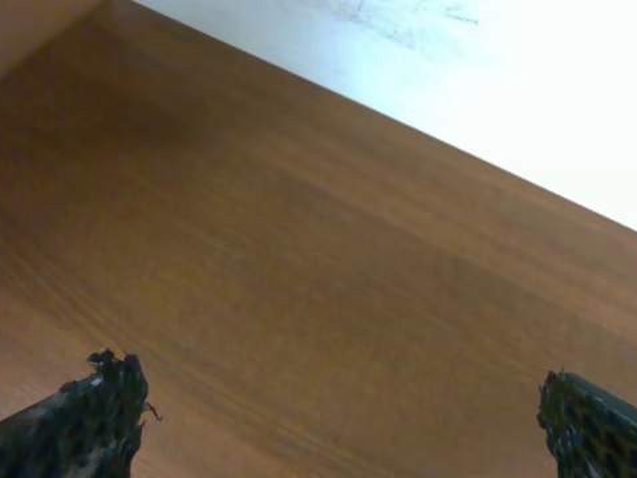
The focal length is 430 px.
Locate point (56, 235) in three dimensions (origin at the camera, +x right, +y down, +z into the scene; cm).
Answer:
(-28.7, -0.4, 49.5)

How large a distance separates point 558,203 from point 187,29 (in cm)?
58.2

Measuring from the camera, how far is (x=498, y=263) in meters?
0.488

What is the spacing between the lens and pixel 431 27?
1.467ft

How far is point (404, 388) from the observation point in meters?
0.424

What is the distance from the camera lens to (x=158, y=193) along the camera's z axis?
0.523m

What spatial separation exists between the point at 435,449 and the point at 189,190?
0.390m

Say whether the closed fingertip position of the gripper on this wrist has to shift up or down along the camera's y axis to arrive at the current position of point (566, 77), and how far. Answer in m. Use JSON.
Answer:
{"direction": "up", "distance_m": 0.195}

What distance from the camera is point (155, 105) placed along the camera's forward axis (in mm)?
586

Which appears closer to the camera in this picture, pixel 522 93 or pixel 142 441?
pixel 142 441

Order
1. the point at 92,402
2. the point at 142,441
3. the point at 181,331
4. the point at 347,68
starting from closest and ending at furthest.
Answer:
the point at 92,402
the point at 142,441
the point at 181,331
the point at 347,68

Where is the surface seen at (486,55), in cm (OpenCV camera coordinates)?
(17.7, -19.3, 43.8)

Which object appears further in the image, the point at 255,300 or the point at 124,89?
the point at 124,89

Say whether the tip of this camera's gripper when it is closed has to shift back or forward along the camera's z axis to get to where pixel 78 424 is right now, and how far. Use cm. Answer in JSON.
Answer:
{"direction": "back", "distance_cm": 1.9}

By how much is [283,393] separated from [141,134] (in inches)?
14.49

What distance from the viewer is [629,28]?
34.6 cm

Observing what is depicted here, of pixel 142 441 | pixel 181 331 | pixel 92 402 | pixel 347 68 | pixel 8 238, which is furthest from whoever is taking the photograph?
pixel 347 68

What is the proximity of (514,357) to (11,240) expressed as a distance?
0.556 meters

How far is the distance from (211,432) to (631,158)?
51.2 cm

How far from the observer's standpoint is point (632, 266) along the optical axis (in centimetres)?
48.8

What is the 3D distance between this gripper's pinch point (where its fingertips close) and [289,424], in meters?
0.345

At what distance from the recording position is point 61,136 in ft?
1.836

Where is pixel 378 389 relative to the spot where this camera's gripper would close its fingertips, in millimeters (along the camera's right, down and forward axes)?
(54, 115, 328)

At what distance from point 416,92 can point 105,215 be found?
39.5 cm

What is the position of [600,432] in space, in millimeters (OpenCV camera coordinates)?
(55, 38, 79)

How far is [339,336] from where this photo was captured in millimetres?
448
